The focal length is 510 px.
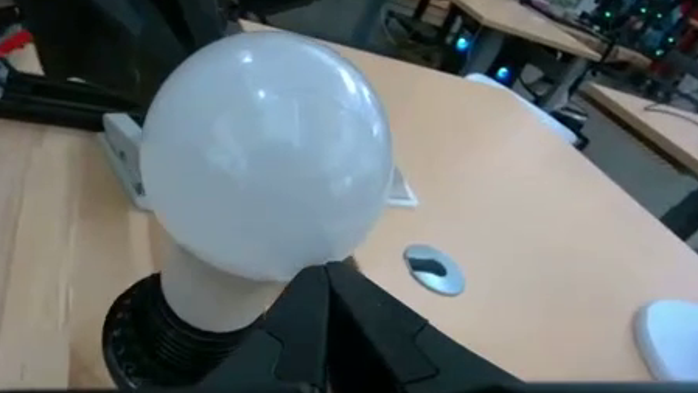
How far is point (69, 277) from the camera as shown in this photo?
0.373 metres

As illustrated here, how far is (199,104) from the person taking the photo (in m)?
0.125

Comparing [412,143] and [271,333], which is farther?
[412,143]

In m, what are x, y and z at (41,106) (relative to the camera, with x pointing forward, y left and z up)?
(0.494, 0.323, 0.095)

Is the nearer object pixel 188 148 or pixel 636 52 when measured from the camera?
pixel 188 148

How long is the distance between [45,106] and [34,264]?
0.211 meters

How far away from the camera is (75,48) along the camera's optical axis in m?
0.158

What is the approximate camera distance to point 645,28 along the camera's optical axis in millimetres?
3149

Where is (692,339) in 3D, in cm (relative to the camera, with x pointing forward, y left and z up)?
(66.0, -41.3, -17.4)

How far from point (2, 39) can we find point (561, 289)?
72.1 centimetres

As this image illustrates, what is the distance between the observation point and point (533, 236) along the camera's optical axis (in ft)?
2.443

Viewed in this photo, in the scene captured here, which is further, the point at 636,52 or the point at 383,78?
the point at 636,52

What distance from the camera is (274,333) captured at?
0.072m

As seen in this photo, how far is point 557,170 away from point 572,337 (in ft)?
1.596

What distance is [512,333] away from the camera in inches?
21.71

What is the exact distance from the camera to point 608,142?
12.580 ft

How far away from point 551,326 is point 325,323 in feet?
1.883
